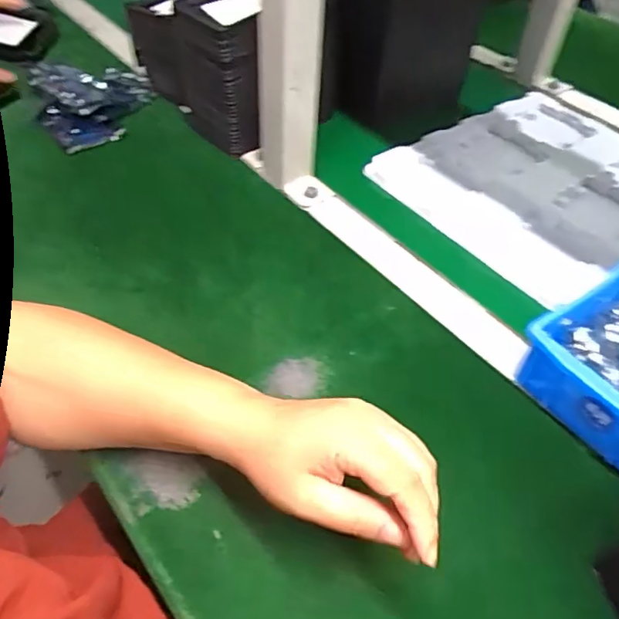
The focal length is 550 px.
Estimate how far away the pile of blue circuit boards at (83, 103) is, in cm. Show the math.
Endpoints: (30, 87), (151, 87)
True span: about 15.2 cm
Span in pixels = 151 - 30 = 121 px
Distance from the camera = focal length * true span / span in pixels = 550 * 15.2 / 121 = 69.1 cm
